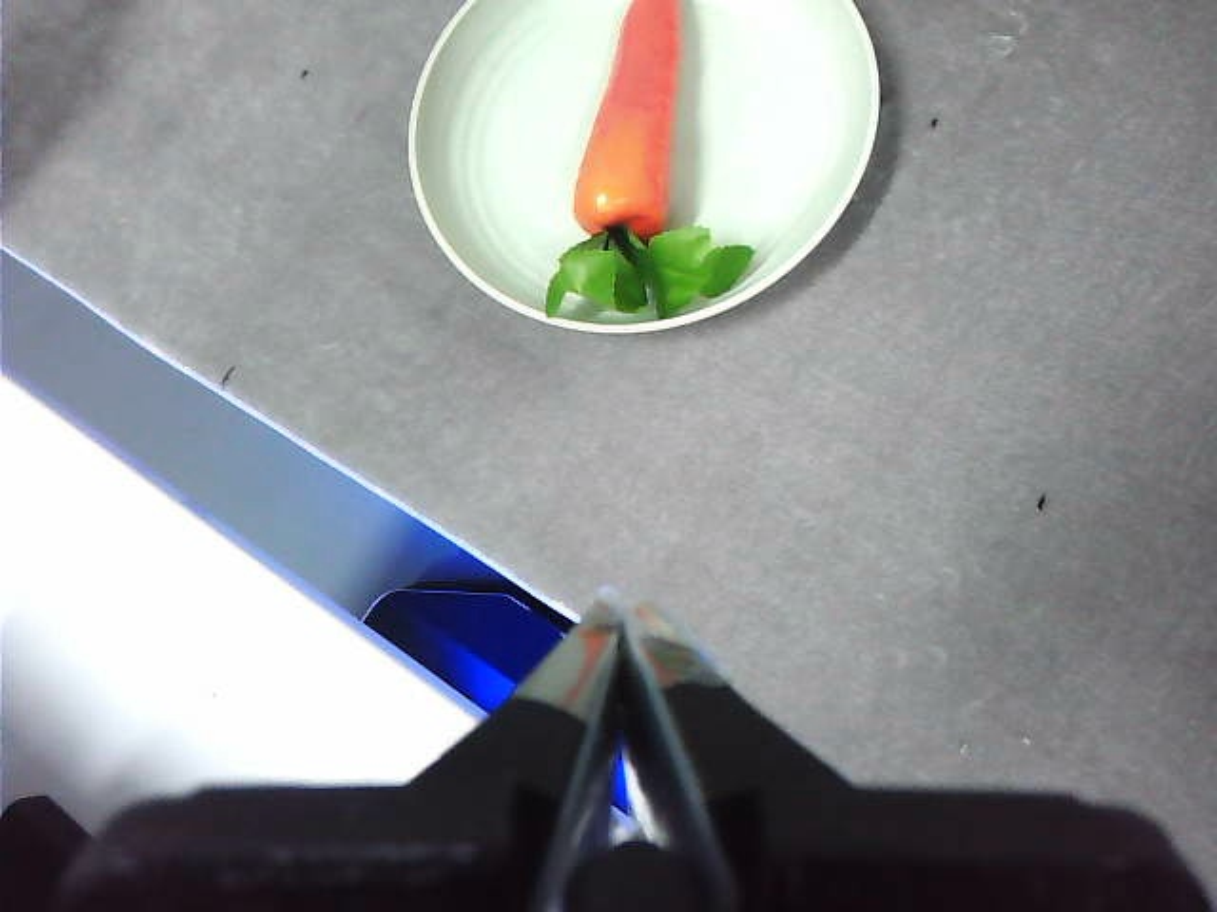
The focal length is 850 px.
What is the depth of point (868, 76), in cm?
34.5
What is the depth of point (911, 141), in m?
0.36
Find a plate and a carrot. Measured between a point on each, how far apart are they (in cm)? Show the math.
Plate: at (780, 75), depth ≈ 37.5 cm
Carrot: at (622, 171), depth ≈ 33.8 cm
Offset in the image plane ≈ 8.7 cm
Depth offset = 37.5 − 33.8 = 3.7 cm
Total distance = √(offset in the image plane² + depth offset²) = √(8.7² + 3.7²) = 9.5 cm
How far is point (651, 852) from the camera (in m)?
0.07
